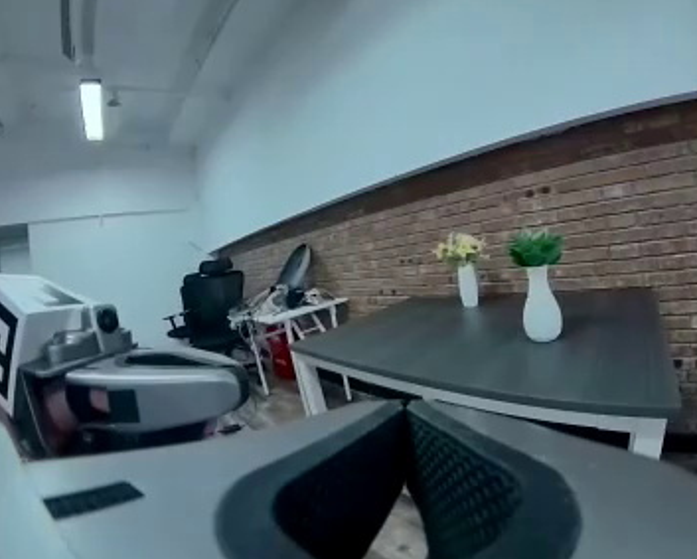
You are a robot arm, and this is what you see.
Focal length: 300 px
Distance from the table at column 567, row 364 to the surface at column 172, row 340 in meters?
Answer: 4.36 metres
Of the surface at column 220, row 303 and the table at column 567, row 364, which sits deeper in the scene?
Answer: The surface at column 220, row 303
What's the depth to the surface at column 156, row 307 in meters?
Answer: 3.98 metres
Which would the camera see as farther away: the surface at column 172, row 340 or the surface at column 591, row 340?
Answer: The surface at column 172, row 340
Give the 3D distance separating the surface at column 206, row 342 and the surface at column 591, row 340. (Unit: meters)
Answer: 2.97 metres
